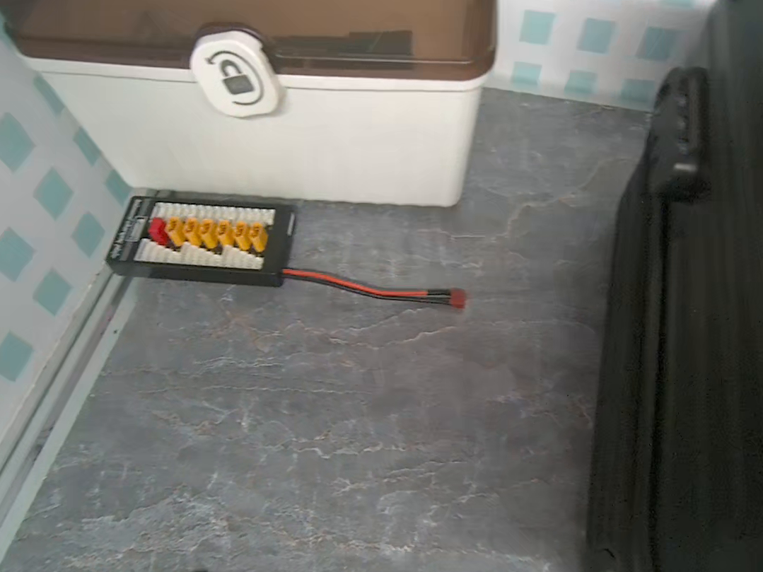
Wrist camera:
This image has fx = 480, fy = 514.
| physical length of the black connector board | 14.5cm |
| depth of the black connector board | 39.4cm |
